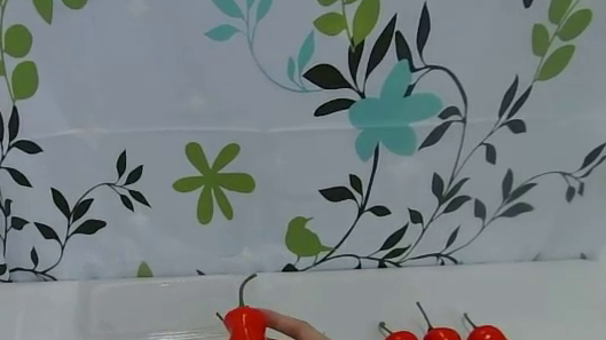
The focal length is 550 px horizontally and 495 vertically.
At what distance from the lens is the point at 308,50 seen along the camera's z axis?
0.60 m

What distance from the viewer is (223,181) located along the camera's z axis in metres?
0.68

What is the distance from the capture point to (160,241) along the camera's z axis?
2.366 feet

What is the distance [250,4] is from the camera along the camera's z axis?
0.56 m

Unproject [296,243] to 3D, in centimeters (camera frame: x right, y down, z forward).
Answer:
(-0.9, 11.1, 75.4)

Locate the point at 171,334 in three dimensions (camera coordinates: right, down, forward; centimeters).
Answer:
(-16.6, 23.4, 67.1)

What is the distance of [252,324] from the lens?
1.485 ft

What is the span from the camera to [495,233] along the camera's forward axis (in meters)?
0.83

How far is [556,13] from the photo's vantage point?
2.134 feet

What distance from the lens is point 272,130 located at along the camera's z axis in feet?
2.14

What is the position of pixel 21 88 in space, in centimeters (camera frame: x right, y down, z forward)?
(-29.4, -9.8, 55.3)

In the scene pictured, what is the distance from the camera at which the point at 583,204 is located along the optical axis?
829mm
